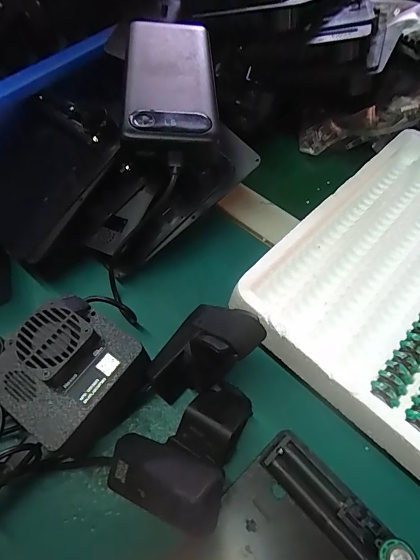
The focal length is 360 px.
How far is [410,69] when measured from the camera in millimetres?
359

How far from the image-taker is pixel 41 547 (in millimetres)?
210

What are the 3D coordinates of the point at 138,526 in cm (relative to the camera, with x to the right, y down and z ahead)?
(-4.3, 14.9, 21.8)

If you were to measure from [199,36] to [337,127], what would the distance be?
0.168 m

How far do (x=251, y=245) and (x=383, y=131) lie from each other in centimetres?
19.7

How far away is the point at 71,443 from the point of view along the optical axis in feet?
0.759

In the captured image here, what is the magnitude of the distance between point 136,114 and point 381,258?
0.222 meters

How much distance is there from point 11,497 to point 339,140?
420 mm

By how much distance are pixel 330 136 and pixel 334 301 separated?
0.684 feet

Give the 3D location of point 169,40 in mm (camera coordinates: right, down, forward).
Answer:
(-34, -201, 302)

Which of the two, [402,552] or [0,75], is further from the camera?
[0,75]

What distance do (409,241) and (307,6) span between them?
230 mm

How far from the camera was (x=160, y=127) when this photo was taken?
0.247 meters

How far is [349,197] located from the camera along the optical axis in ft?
1.066

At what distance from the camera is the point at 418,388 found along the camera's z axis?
233 mm

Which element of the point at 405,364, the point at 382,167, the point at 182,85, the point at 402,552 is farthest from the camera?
the point at 382,167

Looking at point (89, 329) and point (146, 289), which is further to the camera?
point (146, 289)

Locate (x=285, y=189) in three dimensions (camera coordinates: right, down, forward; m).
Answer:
(0.091, -0.110, 0.435)

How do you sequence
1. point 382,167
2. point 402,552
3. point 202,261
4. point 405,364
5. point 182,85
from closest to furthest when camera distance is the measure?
point 402,552 < point 405,364 < point 182,85 < point 202,261 < point 382,167

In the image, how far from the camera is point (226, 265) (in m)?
0.321

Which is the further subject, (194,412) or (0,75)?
(0,75)

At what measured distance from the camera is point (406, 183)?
1.163 feet

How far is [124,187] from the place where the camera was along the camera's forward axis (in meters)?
0.284
